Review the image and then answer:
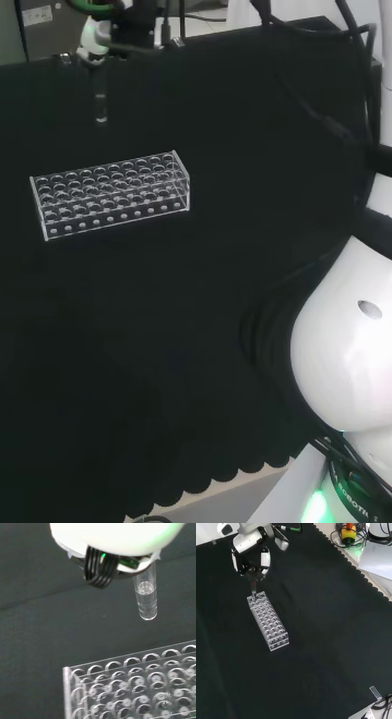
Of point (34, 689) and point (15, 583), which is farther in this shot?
point (15, 583)

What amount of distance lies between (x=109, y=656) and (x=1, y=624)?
0.235m

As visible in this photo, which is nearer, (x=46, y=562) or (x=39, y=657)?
(x=39, y=657)

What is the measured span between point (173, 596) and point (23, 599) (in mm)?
295

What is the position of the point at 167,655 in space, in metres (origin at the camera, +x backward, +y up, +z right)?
(-0.367, -0.050, 0.103)

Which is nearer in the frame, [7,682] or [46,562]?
[7,682]

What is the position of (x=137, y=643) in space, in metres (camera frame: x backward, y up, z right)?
(-0.398, -0.036, 0.063)

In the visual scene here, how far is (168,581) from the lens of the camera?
0.444 meters

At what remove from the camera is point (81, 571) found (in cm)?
51.3

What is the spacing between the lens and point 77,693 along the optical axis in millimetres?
334

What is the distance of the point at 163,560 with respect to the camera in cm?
47.1

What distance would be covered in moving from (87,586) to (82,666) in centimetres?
20.4

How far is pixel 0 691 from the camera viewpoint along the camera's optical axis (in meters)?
0.420

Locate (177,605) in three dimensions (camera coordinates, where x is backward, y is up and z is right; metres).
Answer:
(-0.414, 0.026, 0.132)

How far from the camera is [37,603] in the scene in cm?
50.0

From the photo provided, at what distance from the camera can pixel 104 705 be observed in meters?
0.357

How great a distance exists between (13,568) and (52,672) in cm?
28.8

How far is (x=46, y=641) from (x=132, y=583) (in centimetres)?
19.0

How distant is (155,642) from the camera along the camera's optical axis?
0.391 meters

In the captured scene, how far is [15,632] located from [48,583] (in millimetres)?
122

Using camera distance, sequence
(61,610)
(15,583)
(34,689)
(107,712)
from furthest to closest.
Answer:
(15,583), (61,610), (34,689), (107,712)

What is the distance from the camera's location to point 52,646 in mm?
438

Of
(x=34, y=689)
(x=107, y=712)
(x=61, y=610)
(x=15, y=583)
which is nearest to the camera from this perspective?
(x=107, y=712)
